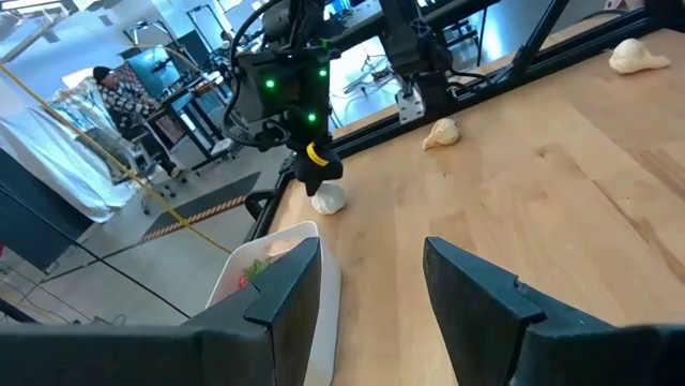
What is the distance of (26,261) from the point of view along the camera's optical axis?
3.996m

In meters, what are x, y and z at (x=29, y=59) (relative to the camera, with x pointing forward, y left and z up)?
(4.372, 4.023, 1.739)

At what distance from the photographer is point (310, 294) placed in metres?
0.087

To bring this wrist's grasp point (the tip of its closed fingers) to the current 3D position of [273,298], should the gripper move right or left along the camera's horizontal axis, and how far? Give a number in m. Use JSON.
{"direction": "left", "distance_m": 0.024}

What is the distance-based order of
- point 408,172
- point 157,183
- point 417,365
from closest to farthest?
1. point 417,365
2. point 408,172
3. point 157,183

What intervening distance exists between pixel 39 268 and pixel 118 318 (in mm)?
2351

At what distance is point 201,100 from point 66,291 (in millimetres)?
2750

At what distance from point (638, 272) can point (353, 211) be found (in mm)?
368

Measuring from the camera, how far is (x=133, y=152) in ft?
15.302

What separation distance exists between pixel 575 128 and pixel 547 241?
0.678 feet

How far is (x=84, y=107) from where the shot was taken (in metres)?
4.451

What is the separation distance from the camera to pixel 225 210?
3.352 m

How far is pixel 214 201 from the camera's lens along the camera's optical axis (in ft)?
12.100

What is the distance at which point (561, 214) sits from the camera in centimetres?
36.8

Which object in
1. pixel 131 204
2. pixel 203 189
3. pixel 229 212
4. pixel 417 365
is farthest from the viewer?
pixel 131 204

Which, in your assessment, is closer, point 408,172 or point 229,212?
point 408,172

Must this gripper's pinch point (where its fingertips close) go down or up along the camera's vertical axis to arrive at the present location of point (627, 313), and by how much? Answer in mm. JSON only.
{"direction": "down", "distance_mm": 73}

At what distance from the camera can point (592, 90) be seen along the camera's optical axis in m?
0.509

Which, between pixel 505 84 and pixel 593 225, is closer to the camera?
pixel 593 225

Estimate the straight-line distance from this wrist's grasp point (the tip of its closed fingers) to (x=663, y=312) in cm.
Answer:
28.0

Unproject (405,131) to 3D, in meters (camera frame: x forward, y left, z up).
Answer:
(0.697, -0.120, 0.130)

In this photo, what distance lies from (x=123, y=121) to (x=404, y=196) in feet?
15.917

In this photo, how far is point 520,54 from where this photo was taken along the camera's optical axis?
60.5cm

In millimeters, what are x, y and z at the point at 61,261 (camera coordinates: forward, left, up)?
(4396, 3641, -830)

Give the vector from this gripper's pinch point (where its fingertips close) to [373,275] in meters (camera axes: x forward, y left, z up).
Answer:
(0.326, -0.025, -0.080)

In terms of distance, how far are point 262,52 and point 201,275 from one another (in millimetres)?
2515

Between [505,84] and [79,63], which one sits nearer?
[505,84]
